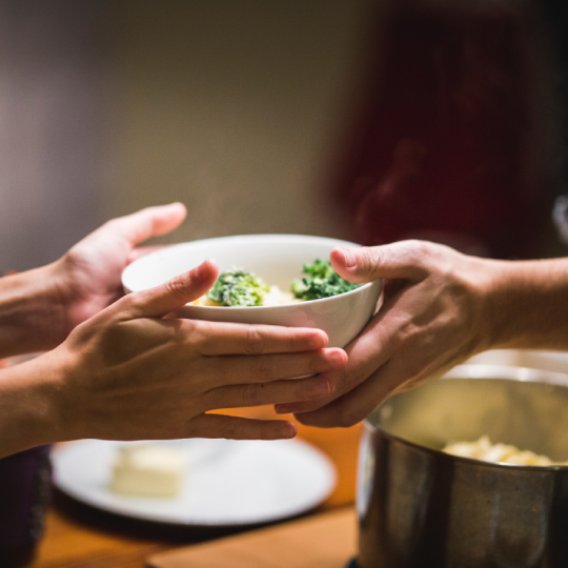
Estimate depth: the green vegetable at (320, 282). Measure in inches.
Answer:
22.2 inches.
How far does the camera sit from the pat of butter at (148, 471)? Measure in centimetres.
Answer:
71.8 centimetres.
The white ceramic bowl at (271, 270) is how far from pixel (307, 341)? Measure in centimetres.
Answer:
15.8 centimetres.
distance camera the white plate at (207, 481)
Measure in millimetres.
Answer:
770 millimetres.
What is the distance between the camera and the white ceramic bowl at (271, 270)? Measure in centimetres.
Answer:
64.3 centimetres.
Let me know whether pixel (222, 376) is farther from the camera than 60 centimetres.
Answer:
No.
